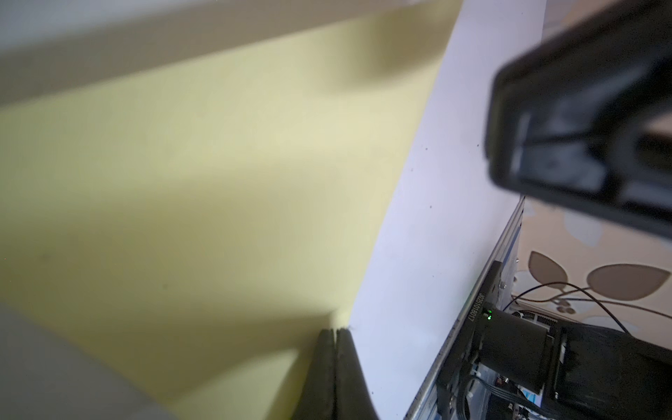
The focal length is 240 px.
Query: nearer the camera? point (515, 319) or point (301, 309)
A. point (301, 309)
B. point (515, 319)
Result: A.
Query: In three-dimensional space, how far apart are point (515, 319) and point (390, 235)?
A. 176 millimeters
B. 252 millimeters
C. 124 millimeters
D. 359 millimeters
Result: B.
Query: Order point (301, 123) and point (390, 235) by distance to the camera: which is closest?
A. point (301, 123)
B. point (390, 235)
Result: A.
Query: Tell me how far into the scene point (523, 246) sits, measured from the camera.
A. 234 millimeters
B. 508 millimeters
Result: B.
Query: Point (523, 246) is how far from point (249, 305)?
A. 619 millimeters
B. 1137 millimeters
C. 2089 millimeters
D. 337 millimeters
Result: A.
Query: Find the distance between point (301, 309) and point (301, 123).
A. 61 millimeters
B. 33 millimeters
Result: A.
